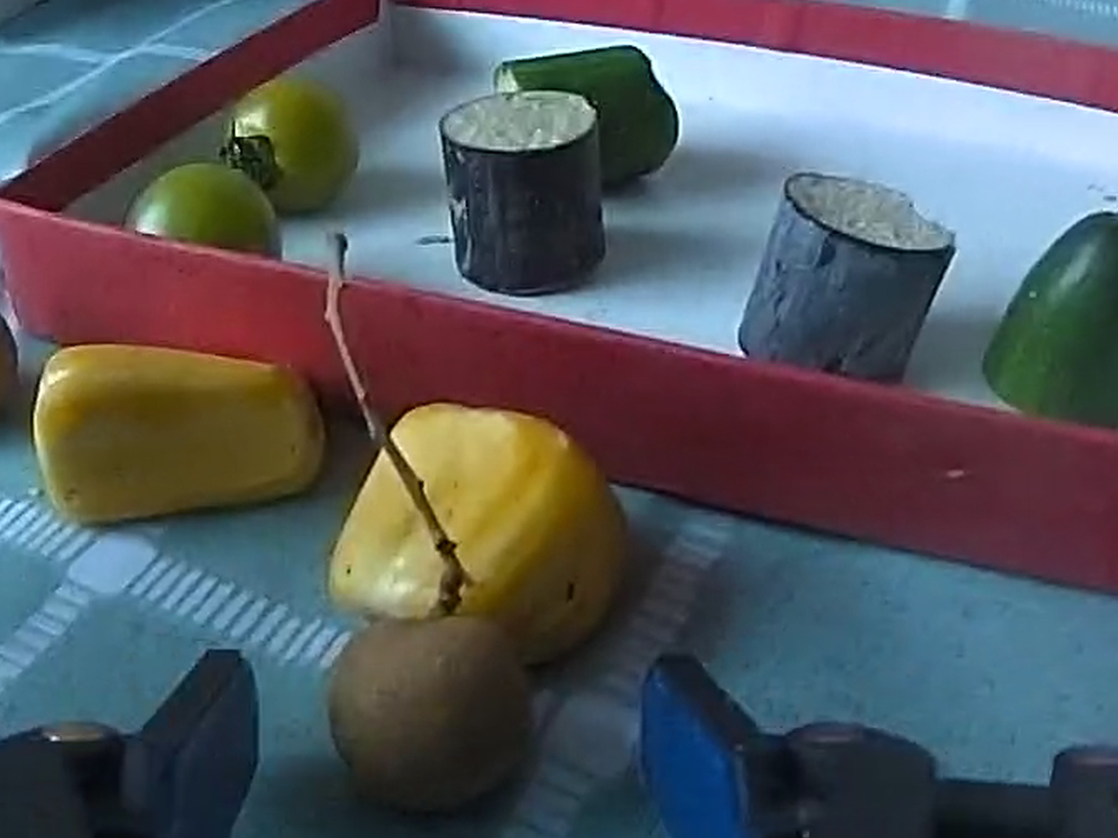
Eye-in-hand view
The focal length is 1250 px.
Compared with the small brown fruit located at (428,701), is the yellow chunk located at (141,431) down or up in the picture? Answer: up
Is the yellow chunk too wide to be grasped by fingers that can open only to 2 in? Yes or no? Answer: no
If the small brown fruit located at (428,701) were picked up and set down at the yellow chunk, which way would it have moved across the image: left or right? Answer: left
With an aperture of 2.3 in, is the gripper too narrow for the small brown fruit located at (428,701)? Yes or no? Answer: no
